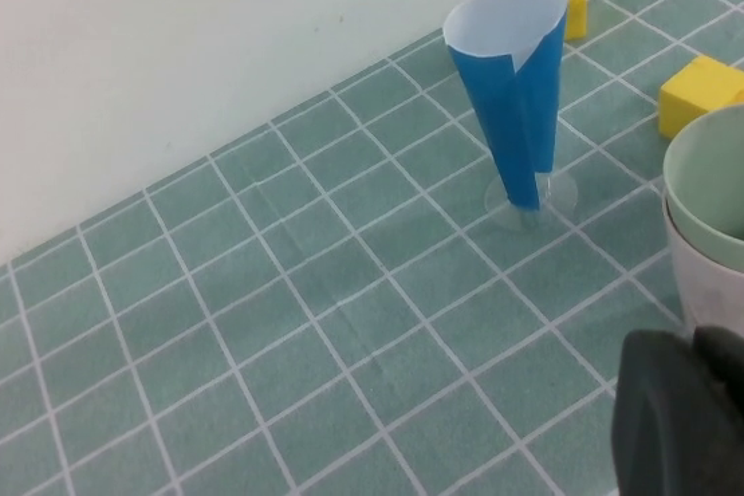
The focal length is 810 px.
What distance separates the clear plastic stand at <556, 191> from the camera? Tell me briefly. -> Depth: 0.465 meters.
